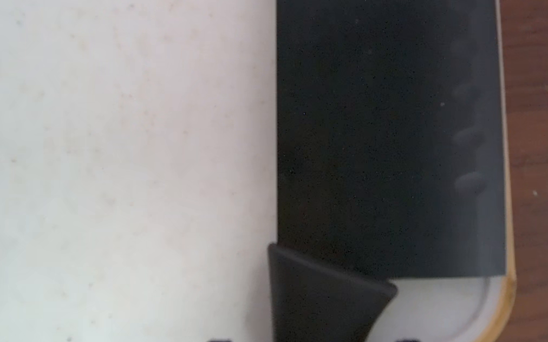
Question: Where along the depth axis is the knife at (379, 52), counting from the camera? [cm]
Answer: 10.5 centimeters

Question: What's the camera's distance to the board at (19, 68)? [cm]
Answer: 11.9 centimeters

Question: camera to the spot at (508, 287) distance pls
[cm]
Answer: 11.2 centimeters

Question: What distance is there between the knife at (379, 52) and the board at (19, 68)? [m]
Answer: 0.114 meters

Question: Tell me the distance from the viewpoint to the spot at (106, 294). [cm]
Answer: 12.1 centimeters

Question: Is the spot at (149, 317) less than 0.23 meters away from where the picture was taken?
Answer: yes

